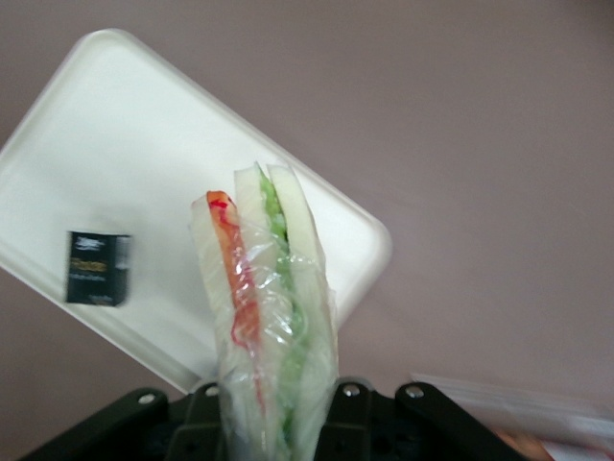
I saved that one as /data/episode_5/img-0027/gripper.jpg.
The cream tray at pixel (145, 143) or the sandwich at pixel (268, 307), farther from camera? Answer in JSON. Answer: {"estimate": "cream tray"}
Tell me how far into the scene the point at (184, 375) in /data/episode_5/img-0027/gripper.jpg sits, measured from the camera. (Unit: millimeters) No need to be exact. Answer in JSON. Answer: {"estimate_mm": 397}
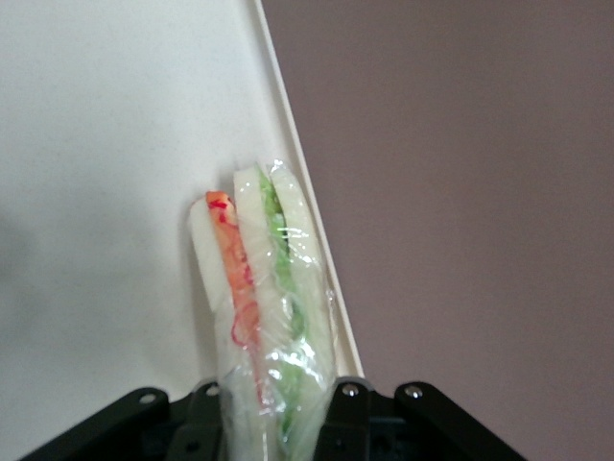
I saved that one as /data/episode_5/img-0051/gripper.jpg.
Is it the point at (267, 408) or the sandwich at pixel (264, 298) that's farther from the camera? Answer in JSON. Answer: {"estimate": "sandwich at pixel (264, 298)"}
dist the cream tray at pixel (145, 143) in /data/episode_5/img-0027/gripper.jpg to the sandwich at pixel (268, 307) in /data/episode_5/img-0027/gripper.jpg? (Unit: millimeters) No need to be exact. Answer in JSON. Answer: {"estimate_mm": 341}
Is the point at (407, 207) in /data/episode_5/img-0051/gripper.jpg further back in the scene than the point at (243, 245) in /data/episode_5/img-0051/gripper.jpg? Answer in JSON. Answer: {"estimate": true}
